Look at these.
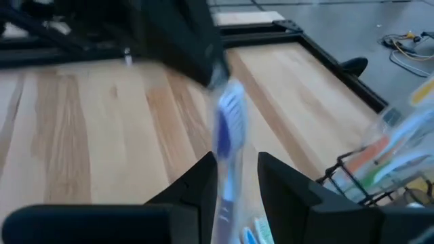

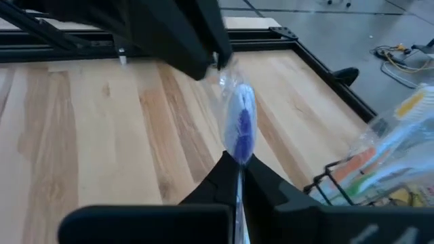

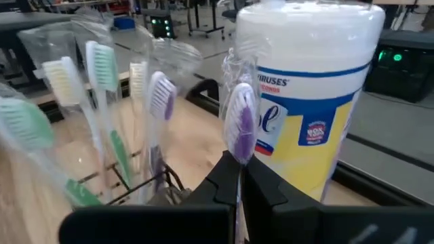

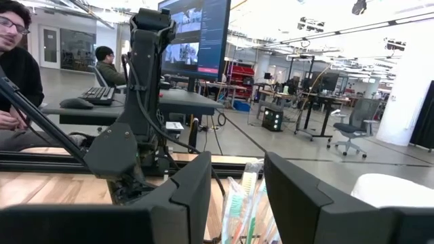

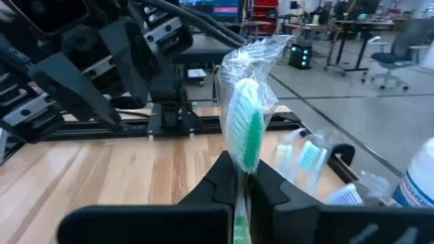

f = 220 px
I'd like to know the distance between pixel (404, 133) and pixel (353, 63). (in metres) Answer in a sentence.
The vector from pixel (404, 133) to pixel (353, 63) has a length of 2.698 m.
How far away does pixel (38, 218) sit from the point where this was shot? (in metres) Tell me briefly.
The camera is separated from pixel (38, 218) by 0.359 m.
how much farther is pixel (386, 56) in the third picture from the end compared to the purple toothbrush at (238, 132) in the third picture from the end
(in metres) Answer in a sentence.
The additional distance from the camera to pixel (386, 56) in the third picture from the end, beyond the purple toothbrush at (238, 132) in the third picture from the end, is 2.115 m.
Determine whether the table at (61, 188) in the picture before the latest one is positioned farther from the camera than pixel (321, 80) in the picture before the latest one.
no
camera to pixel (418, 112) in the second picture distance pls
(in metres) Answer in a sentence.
The distance from the camera to pixel (418, 112) in the second picture is 0.149 m.
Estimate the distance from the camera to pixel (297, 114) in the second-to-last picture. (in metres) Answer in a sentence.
Looking through the camera, pixel (297, 114) in the second-to-last picture is about 5.779 m away.
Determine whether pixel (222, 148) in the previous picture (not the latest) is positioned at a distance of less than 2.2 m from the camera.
no
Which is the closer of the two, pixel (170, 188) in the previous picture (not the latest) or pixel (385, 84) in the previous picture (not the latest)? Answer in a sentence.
Comparing pixel (170, 188) in the previous picture (not the latest) with pixel (385, 84) in the previous picture (not the latest), the nearer to the camera is pixel (170, 188) in the previous picture (not the latest).
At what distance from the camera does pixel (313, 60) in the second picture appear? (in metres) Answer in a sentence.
The depth of pixel (313, 60) in the second picture is 0.528 m.
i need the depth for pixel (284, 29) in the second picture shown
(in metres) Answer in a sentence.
Pixel (284, 29) in the second picture shown appears at a camera distance of 0.607 m.
